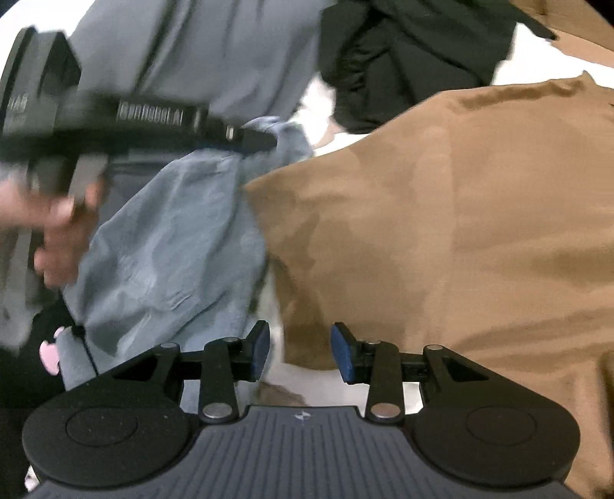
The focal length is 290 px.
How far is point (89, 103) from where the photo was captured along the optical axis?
90 millimetres

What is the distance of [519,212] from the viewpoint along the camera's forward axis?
0.16 m

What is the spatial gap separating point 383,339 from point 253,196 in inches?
6.84

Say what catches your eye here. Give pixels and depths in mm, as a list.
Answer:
- brown T-shirt [480,230]: 172 mm
- light blue garment [165,249]: 284 mm

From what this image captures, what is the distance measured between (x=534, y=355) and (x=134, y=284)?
375 millimetres

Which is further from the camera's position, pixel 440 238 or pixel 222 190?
pixel 222 190

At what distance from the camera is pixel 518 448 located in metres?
0.04

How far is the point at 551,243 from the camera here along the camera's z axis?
0.14 m

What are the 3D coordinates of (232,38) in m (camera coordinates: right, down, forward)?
(-0.102, -0.306, 0.299)

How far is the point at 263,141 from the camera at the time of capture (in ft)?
0.60

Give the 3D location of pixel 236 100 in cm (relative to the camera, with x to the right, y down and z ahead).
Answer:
(-9.8, -22.3, 34.6)

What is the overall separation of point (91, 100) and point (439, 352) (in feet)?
0.59

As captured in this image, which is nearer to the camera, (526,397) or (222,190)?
(526,397)

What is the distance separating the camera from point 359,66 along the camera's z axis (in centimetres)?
28.1

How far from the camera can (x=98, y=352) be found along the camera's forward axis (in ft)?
0.94

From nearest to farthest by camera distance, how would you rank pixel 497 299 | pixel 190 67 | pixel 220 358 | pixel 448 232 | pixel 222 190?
pixel 220 358 < pixel 497 299 < pixel 448 232 < pixel 222 190 < pixel 190 67

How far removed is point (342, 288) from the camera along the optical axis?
0.22 m

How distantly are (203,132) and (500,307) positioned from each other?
0.20 m
